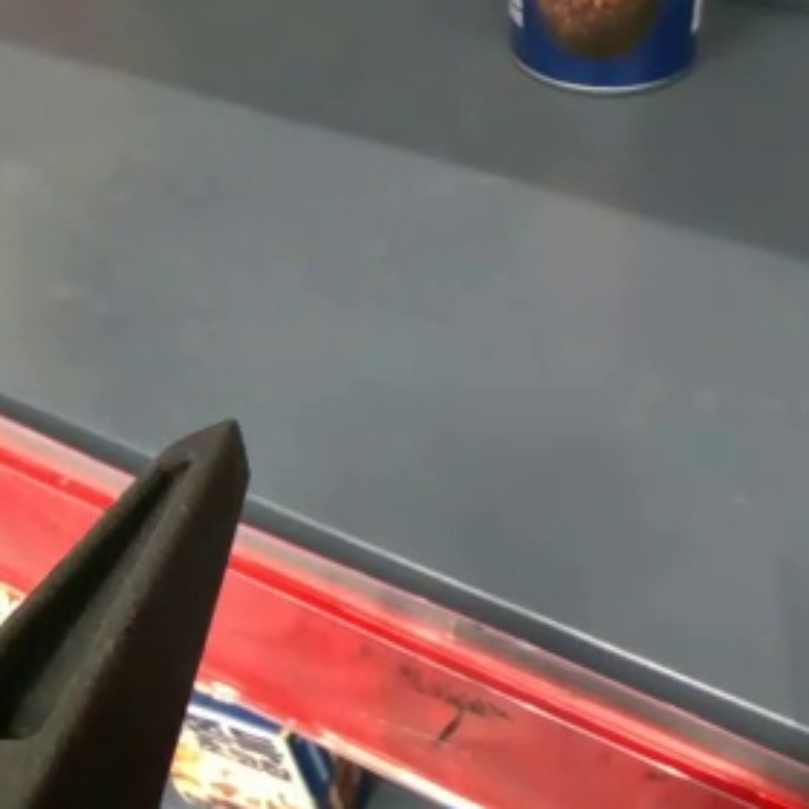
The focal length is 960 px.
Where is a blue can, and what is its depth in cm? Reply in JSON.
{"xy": [605, 18], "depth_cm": 27.7}
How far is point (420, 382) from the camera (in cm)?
21.6
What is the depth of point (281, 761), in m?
0.463
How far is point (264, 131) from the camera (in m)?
0.281
